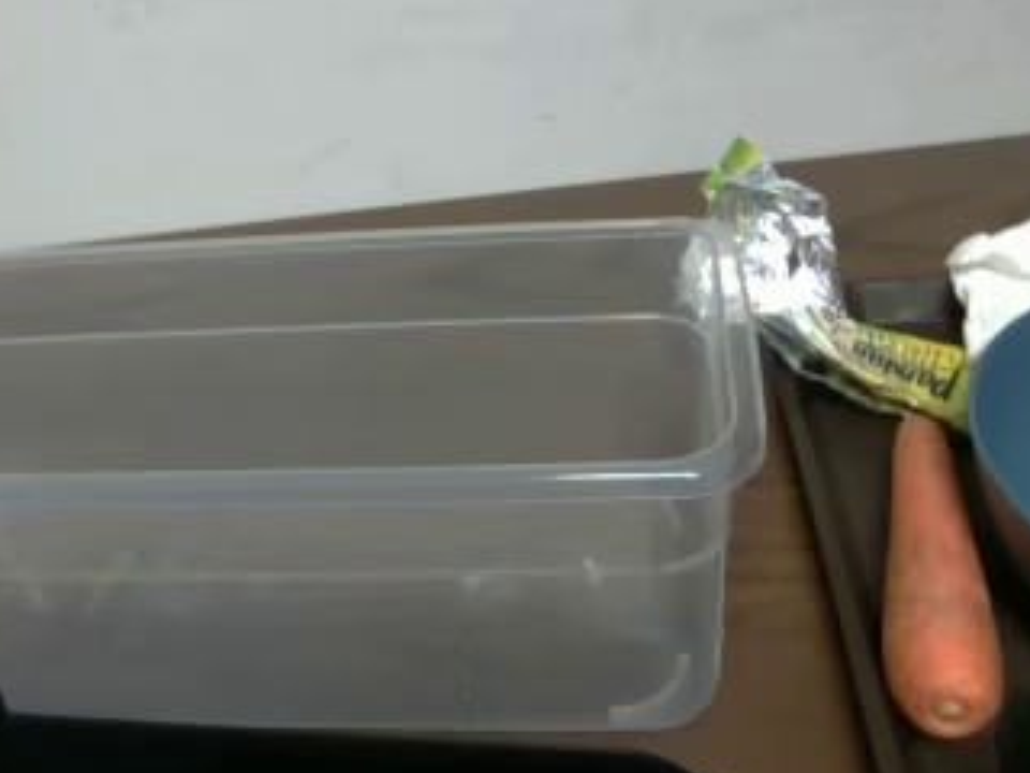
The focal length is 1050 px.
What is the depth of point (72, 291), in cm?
37.0
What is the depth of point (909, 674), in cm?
26.1
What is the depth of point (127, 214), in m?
0.616
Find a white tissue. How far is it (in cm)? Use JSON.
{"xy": [1015, 265], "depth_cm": 42.4}
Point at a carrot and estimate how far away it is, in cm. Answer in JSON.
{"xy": [944, 668], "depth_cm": 25.7}
